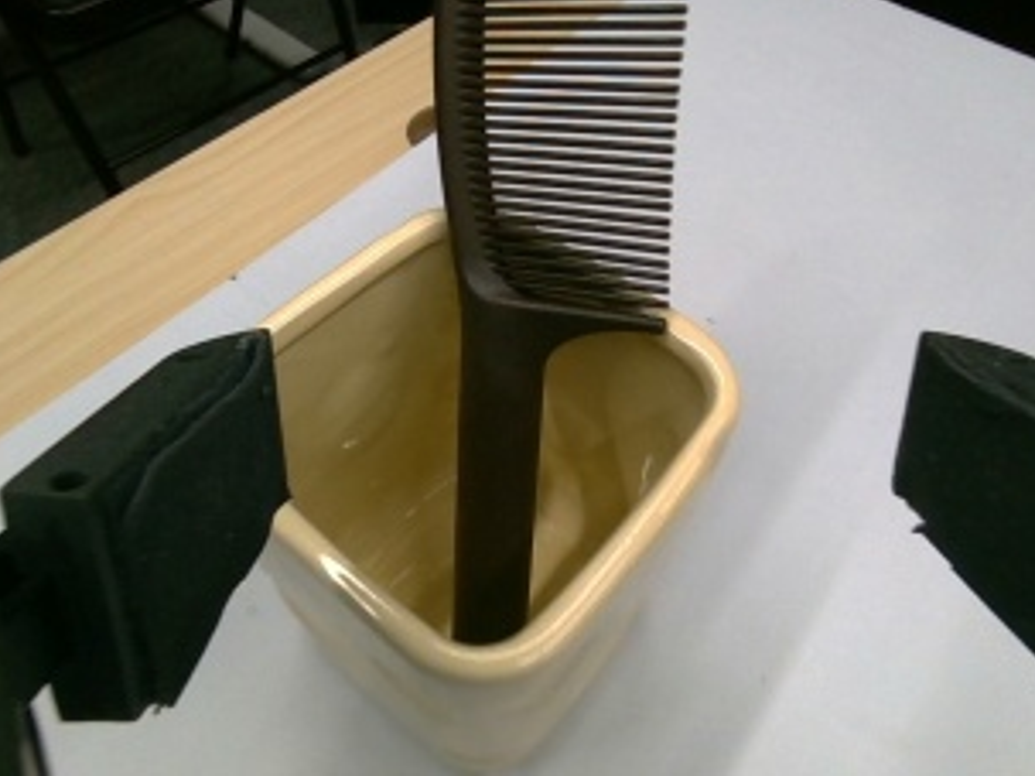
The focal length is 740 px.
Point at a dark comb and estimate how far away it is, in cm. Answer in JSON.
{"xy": [572, 210], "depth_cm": 13.8}
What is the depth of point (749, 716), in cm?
20.6
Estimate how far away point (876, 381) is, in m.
0.28
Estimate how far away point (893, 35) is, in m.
0.42
